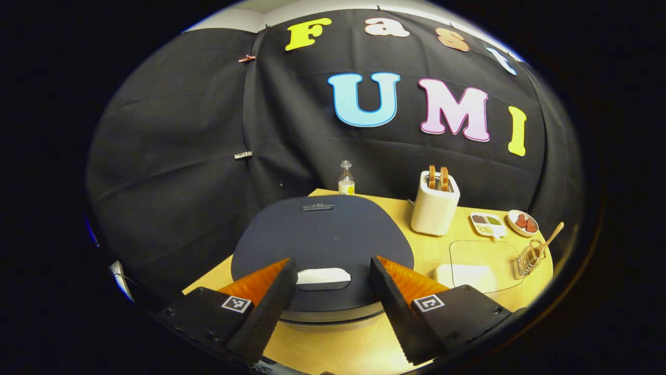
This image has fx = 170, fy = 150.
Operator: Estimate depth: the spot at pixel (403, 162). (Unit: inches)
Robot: That's 26.9 inches.
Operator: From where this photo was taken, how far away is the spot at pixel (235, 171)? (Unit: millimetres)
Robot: I'd estimate 791 millimetres.
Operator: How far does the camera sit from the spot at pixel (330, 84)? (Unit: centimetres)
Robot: Roughly 64.7 centimetres from the viewpoint.
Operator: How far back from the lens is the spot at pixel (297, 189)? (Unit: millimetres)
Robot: 900 millimetres or so.
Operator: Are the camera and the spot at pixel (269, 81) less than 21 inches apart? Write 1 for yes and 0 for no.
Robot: 0
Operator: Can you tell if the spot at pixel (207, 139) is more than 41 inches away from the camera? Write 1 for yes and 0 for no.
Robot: 0
